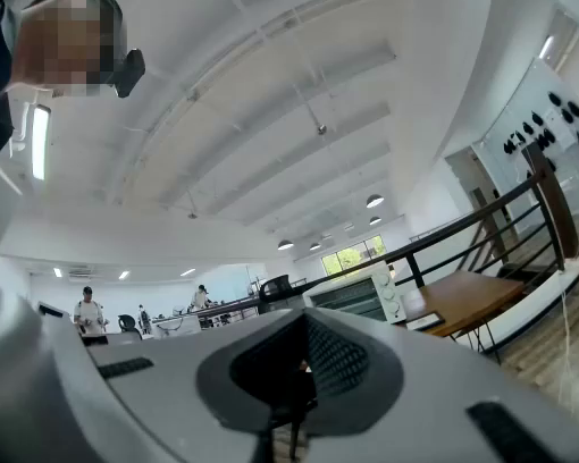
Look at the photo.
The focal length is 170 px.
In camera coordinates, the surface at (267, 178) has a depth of 13.1 ft.
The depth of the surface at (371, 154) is 13.7 ft.
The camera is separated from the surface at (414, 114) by 7.2 ft.
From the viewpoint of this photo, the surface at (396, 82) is 6.8 ft away.
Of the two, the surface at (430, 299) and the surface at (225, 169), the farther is the surface at (225, 169).
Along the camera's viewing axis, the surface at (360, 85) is 7.6 ft out.
